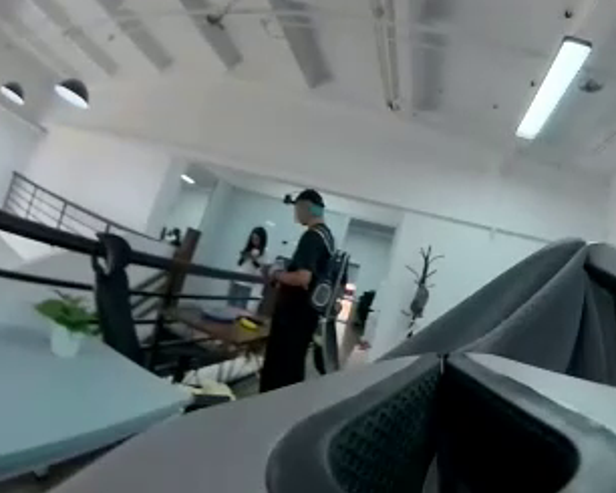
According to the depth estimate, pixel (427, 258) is 3.0 meters from the camera.
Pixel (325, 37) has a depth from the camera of 3.1 meters.
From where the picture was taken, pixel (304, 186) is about 3.9 meters away.
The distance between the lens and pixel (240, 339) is 1.9 meters.
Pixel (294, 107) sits 4.2 meters from the camera.
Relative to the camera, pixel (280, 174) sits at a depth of 4.1 meters.
